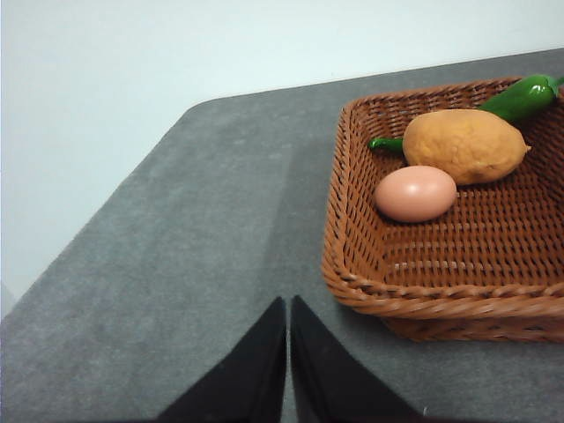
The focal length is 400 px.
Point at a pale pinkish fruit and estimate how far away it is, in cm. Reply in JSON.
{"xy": [414, 193], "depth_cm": 29.2}
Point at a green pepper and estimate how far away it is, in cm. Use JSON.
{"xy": [520, 98], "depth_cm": 34.4}
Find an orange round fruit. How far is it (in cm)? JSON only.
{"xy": [464, 145], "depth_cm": 30.7}
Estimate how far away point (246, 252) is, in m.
0.34
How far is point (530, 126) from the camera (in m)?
0.36
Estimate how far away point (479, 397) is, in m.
0.21
